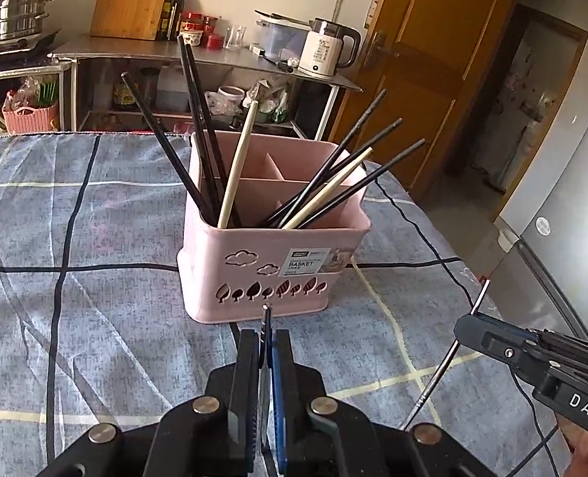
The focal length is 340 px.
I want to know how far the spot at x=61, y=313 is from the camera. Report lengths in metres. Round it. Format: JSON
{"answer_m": 0.24}
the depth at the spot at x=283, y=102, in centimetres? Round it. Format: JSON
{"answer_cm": 155}
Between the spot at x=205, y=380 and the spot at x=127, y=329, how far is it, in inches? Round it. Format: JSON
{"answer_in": 3}
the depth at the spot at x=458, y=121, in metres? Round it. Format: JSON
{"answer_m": 1.70}
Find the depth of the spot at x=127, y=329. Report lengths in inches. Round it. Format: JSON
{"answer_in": 10}
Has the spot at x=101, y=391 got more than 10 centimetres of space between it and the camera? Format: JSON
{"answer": true}
